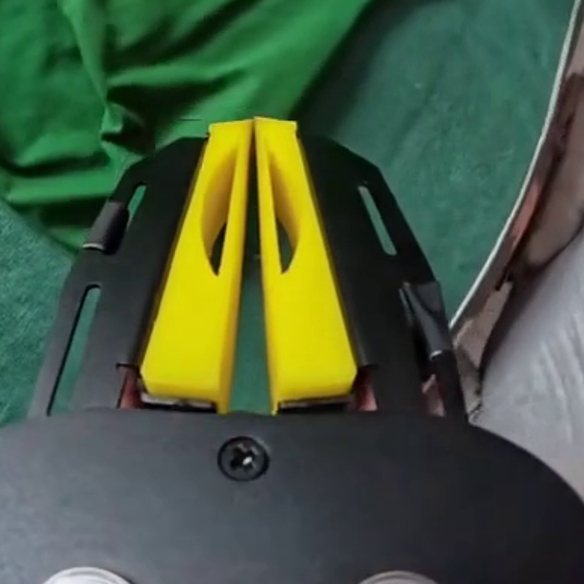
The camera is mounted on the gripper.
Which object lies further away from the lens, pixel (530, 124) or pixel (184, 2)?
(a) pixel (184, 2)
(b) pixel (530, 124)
(b) pixel (530, 124)
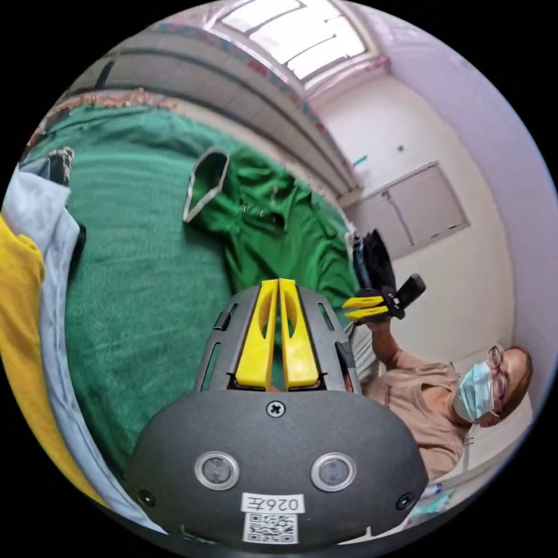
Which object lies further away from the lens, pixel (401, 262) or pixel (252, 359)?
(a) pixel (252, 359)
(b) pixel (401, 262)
(b) pixel (401, 262)
